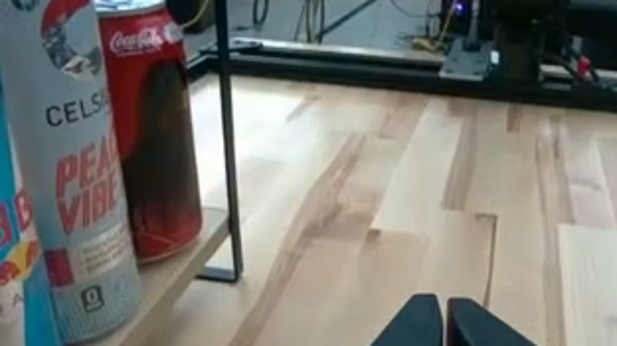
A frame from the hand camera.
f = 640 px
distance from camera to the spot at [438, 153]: 57.8 cm
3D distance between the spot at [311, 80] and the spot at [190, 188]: 46.8 cm
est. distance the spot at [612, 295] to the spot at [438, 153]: 23.6 cm
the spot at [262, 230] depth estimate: 45.6 cm
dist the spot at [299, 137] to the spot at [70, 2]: 39.2 cm
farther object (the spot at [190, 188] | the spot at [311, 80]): The spot at [311, 80]
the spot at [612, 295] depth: 37.1 cm
